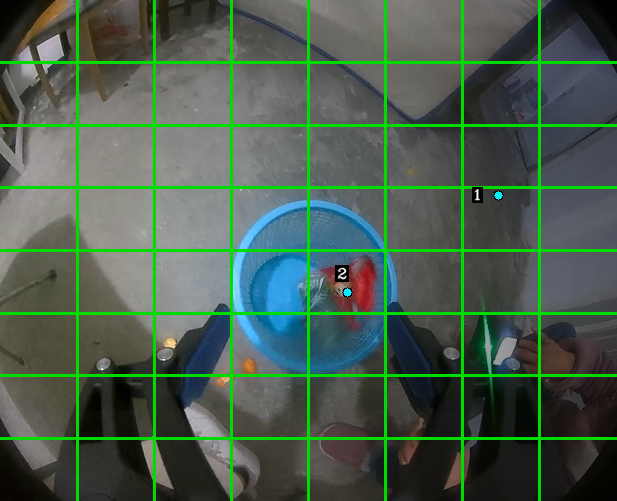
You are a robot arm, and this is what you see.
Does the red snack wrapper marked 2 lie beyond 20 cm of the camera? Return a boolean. True
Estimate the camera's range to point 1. Around 96.2 cm.
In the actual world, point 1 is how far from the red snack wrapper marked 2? Estimated: 116.1 cm.
